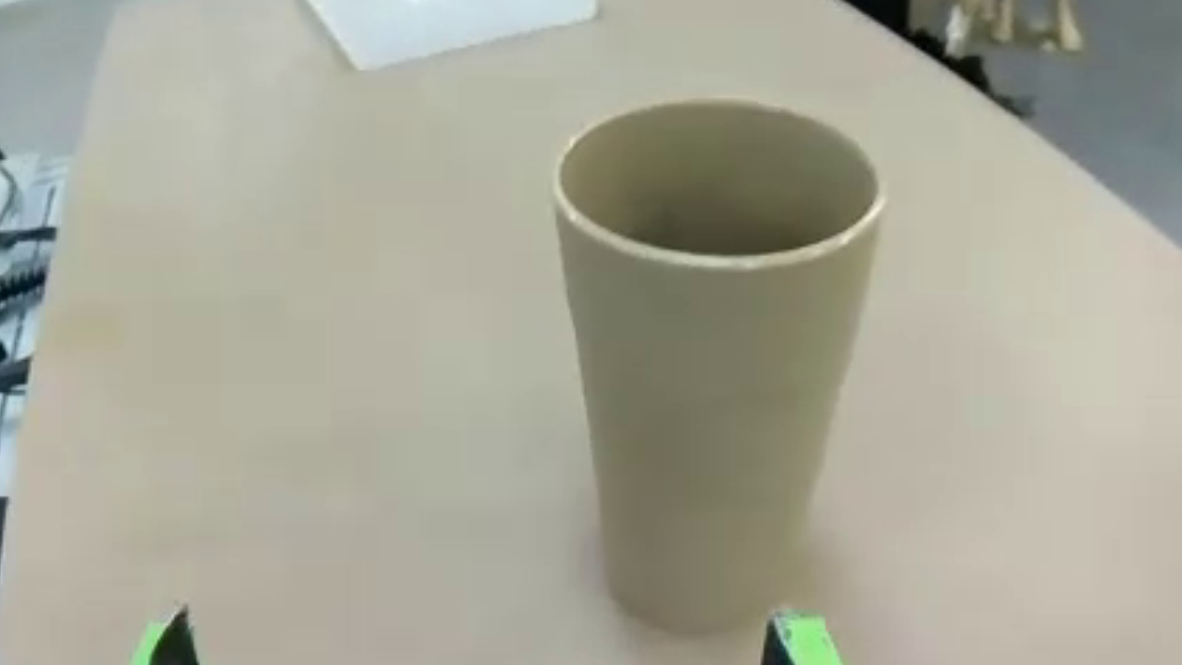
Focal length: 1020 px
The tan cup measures 70mm across.
